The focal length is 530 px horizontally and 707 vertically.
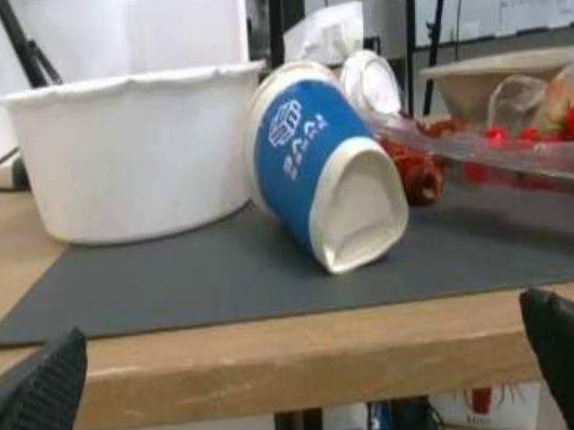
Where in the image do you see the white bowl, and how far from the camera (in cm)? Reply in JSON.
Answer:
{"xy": [132, 151], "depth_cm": 36.1}

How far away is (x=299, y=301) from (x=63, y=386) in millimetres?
175

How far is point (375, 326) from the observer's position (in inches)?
9.45

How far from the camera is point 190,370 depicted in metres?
0.221

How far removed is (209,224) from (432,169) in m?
0.171

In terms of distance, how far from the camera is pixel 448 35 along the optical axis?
258.7 centimetres

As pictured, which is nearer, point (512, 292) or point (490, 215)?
point (512, 292)

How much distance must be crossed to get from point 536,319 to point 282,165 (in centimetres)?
21.9

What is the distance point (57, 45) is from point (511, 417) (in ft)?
4.244

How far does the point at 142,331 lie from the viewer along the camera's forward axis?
253 millimetres

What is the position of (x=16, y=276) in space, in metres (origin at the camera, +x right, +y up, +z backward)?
(-0.185, -0.031, -0.347)

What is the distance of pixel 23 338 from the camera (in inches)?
10.01

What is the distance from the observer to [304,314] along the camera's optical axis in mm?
257

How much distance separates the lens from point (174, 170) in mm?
374

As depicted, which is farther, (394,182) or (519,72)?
(519,72)

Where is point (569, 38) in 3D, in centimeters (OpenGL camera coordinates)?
(136.6, 63.5, -269.8)

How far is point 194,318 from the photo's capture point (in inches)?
10.25

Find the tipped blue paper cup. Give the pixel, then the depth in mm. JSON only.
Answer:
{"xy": [321, 172], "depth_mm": 291}

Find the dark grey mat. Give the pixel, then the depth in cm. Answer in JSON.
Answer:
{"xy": [256, 269], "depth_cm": 31.5}

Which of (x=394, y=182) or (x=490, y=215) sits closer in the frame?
(x=394, y=182)
